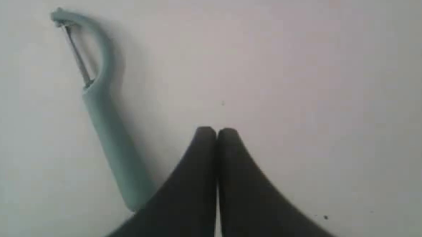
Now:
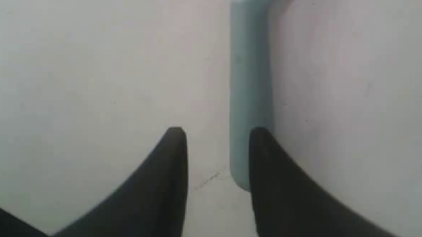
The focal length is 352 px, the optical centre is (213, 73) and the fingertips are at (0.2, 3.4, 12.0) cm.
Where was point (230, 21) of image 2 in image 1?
[86, 106]
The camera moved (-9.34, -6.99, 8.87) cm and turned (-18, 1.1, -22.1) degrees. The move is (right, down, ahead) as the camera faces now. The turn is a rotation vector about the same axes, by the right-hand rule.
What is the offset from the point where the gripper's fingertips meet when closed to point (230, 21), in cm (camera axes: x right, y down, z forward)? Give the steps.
Same point in image 1: (86, 106)
Lens distortion: small
With the camera's turn undone = (86, 106) rotated by (18, -1.1, 22.1) degrees = (91, -58)
Parallax in x = 91 - 230 = -139 px
Pixels from centre = 91 - 213 = -122 px
Depth = (focal length × move right - pixels from centre × move ahead) / parallax = (352 × (-9.34) - (-122) × 8.87) / (-139) = (-3287.68 - (-1082.14)) / (-139) = -2205.54 / (-139) = 15.9 cm
Right of the camera = (x - centre x) × depth / focal length = (230 - 213) × 15.9 / 352 = 0.8 cm
Down from the camera = (y - centre y) × depth / focal length = (21 - 73) × 15.9 / 352 = -2.3 cm
From the fingertips = (right, down, depth) - fingertips = (0.8, -2.3, 15.9) - (0.2, 3.4, 12.0) = (0.6, -5.7, 3.9) cm
Between the fingers? no
